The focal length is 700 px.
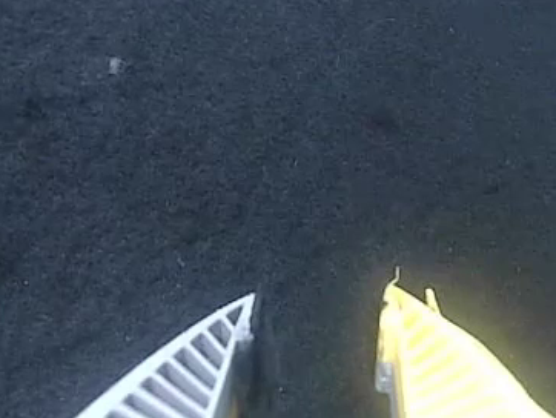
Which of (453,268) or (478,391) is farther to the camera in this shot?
(453,268)

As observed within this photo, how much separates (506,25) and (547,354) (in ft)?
0.589

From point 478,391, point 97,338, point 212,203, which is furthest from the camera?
point 212,203

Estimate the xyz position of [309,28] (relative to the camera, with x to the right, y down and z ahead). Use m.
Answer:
(0.014, -0.078, 0.304)

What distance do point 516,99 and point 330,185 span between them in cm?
10.5

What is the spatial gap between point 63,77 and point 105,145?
0.118ft

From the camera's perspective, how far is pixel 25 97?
252 millimetres

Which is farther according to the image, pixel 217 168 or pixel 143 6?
pixel 143 6

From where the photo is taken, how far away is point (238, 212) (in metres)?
0.234

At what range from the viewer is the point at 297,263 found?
0.225m

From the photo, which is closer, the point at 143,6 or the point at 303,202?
the point at 303,202

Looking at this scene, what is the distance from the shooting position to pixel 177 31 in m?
0.288

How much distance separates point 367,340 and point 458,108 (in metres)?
0.122

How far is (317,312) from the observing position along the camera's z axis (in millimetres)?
214

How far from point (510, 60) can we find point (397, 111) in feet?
0.242

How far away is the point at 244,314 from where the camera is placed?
13.0 centimetres

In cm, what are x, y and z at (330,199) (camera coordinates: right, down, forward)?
(1.9, -0.4, 24.4)

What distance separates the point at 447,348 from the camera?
0.114 meters

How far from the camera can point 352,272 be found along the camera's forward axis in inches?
8.88

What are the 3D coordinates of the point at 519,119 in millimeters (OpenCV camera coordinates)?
(102, -38, 289)

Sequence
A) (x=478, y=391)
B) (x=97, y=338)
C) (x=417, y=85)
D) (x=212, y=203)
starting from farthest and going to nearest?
(x=417, y=85)
(x=212, y=203)
(x=97, y=338)
(x=478, y=391)

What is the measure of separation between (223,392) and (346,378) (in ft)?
0.321

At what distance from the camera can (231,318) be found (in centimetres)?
13.0
